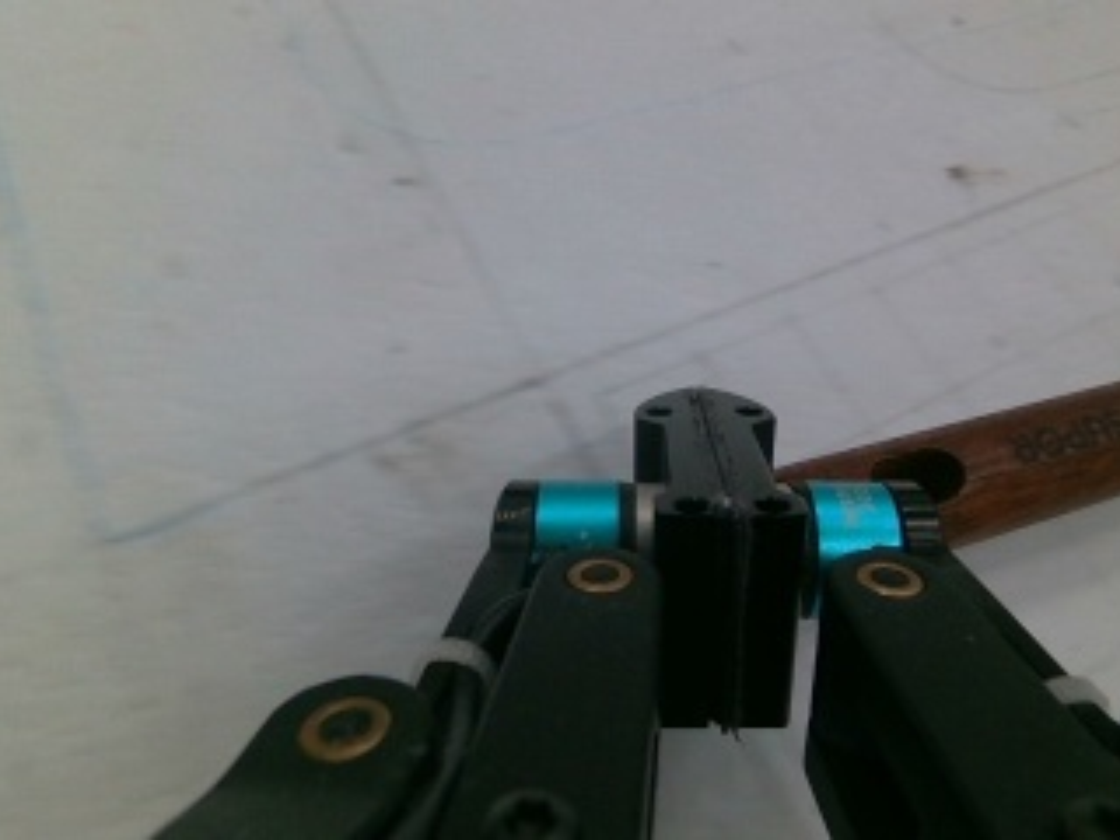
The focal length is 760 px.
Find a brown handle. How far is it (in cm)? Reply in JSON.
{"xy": [1041, 460], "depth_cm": 9.8}
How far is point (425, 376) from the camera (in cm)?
11.7
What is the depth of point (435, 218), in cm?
13.3
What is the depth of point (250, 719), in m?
0.090
